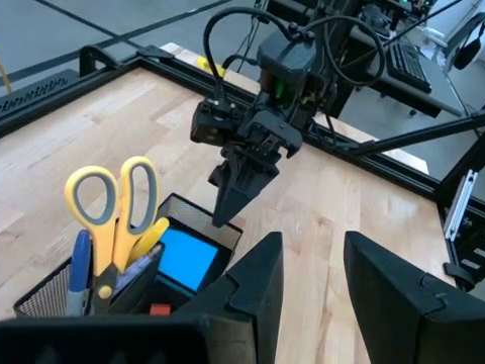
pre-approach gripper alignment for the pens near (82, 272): 17cm to the left, then 10cm down
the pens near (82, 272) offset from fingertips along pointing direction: 12cm
